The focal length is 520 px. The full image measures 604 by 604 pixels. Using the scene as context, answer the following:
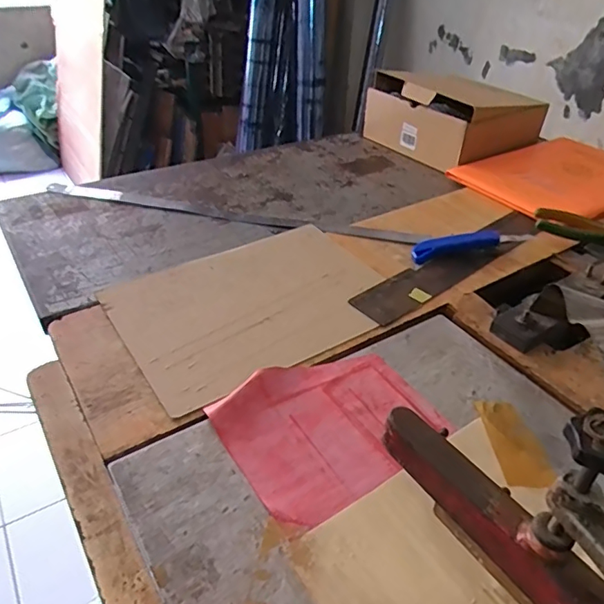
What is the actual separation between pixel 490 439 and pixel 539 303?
0.643 feet

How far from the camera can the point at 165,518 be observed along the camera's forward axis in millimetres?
404

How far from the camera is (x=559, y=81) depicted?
1.66 meters

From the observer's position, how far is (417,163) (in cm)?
102.6

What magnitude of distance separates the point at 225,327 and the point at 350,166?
0.55 metres

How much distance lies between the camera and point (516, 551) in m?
0.31

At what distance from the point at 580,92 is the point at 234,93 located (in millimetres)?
1459

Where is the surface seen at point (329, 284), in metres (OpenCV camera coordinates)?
(0.035, -0.023, 0.662)

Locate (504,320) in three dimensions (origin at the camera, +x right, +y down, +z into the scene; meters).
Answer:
(0.236, 0.021, 0.599)

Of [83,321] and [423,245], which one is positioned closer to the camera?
[83,321]

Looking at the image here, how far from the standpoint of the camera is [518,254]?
74.2 centimetres

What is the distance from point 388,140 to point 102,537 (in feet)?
3.06

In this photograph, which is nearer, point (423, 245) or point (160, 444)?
point (160, 444)

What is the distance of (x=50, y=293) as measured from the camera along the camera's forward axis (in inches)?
24.79

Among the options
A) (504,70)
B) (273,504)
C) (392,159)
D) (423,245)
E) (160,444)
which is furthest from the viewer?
(504,70)

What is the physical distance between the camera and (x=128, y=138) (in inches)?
100.59

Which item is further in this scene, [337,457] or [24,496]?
[24,496]

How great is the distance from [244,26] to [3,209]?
1.67 metres

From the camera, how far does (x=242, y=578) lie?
1.216 feet

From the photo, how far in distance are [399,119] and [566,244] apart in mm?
444

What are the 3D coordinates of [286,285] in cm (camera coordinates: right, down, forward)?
(-2.0, -2.1, 65.2)

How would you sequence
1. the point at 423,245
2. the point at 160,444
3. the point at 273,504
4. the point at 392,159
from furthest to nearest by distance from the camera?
the point at 392,159 > the point at 423,245 > the point at 160,444 > the point at 273,504

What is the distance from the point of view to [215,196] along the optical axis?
86.1cm
